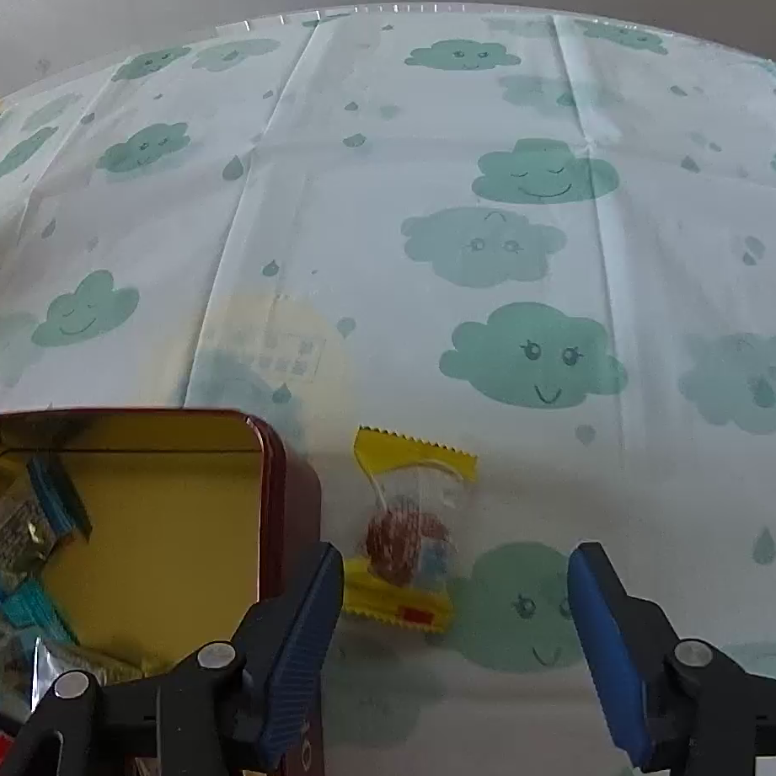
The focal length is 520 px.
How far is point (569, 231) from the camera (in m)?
0.214
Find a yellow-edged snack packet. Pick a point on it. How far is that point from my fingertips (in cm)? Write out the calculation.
Where the fingertips would meet: at (458, 557), depth ≈ 13.1 cm
Yellow-edged snack packet: at (421, 483), depth ≈ 16.2 cm
Forward = object depth − fingertip depth = 16.2 − 13.1 = 3.1 cm
Right of the fingertips ≈ -1.1 cm
Down from the fingertips ≈ -1.6 cm
Total distance = √(forward² + right² + down²) = √(3.1² + (-1.1)² + (-1.6)²) = 3.7 cm
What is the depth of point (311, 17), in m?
0.288
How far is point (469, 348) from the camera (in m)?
0.195
